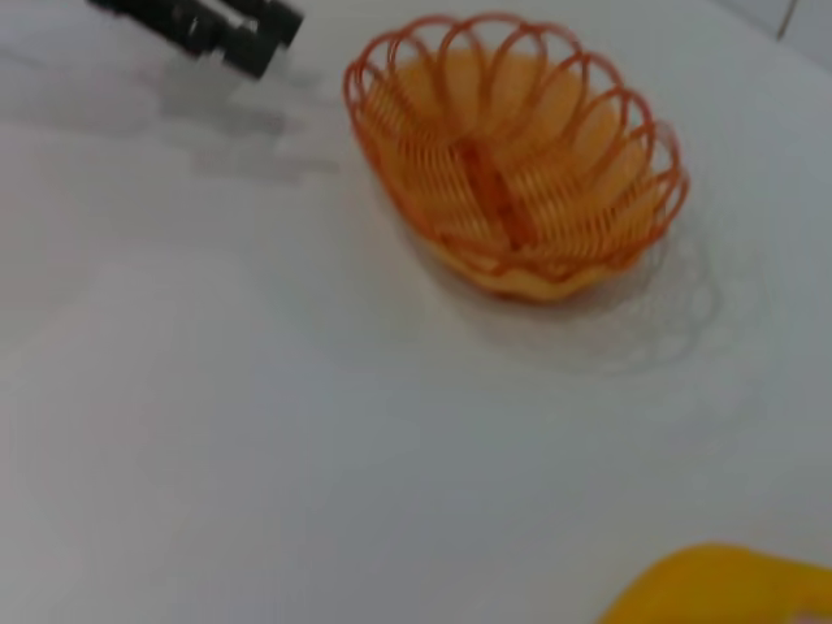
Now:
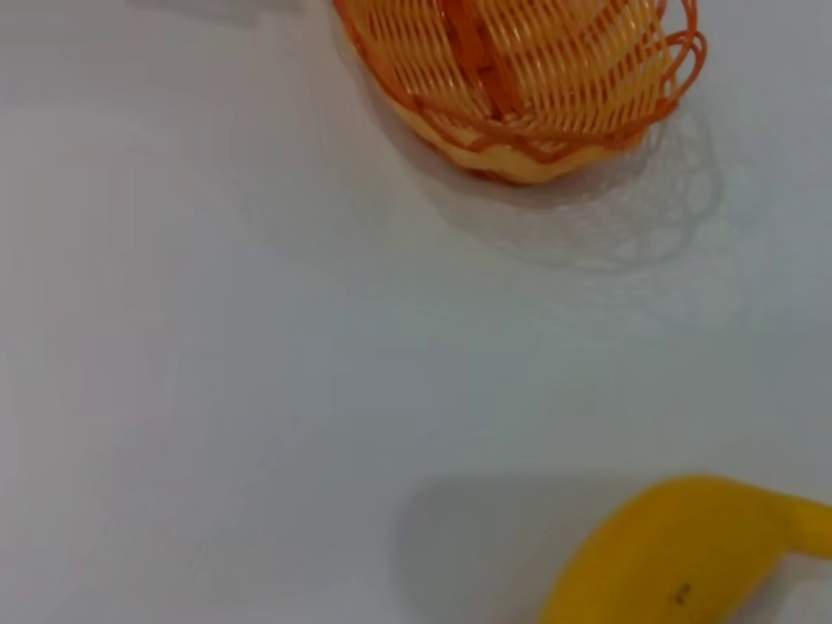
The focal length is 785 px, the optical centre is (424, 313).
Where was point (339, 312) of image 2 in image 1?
[384, 416]
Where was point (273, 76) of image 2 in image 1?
[326, 223]
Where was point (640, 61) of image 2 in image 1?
[635, 197]
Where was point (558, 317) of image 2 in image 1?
[577, 415]
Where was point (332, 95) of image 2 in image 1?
[375, 236]
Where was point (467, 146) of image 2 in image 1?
[489, 272]
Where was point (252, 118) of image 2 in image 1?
[309, 258]
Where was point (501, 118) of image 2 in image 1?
[518, 249]
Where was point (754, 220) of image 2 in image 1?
[752, 326]
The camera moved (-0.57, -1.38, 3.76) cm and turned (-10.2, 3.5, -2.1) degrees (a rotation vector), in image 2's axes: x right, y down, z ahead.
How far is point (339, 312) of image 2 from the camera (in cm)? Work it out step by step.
In image 1: (384, 416)
Lens distortion: small
With the camera's turn undone = (384, 416) rotated by (10.2, -3.5, 2.1) degrees = (335, 273)
Disparity in y = 273 − 312 = -39 px
Pixels from centre = 273 − 313 = -40 px
Depth = (focal length × move down − pixels from centre × move ahead) ÷ disparity = (785 × (-1.38) − (-40) × 3.76) ÷ (-39) = (-1083.3 − (-150.4)) ÷ (-39) = -932.9 ÷ (-39) = 23.9 cm
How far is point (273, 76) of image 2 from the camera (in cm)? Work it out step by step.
In image 1: (326, 223)
Lens distortion: small
With the camera's turn undone = (326, 223) rotated by (10.2, -3.5, 2.1) degrees = (278, 71)
Disparity in x = 278 − 273 = 5 px, too small to triangulate
Depth ≈ 29.5 cm
